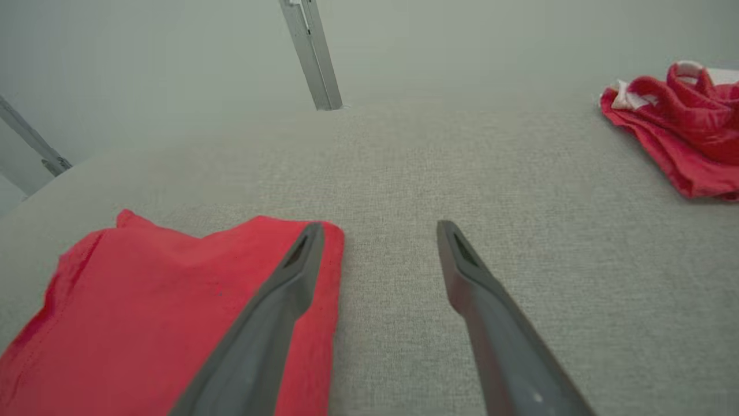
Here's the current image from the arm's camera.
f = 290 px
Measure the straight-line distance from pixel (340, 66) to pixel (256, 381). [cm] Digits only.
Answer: 70.2
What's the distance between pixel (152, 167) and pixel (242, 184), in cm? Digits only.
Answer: 18.2
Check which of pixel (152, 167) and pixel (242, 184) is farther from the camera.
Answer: pixel (152, 167)
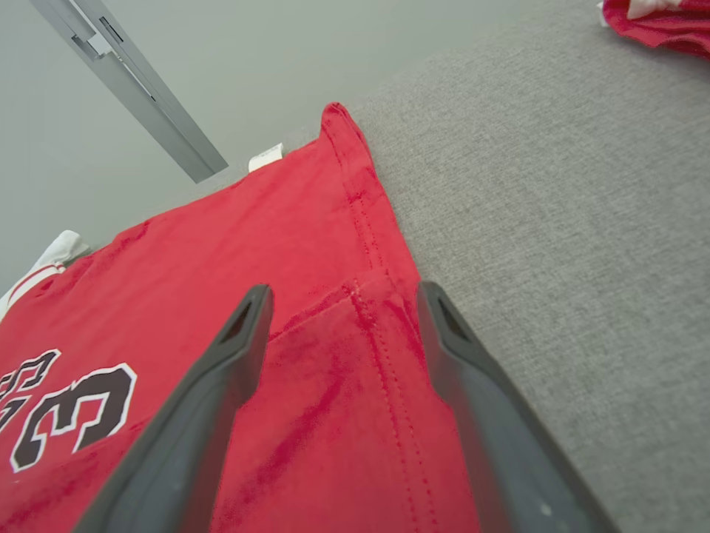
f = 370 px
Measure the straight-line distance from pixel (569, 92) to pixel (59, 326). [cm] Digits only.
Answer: 33.3
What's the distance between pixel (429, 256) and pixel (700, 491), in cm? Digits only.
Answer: 9.9
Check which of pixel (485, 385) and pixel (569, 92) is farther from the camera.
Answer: pixel (569, 92)
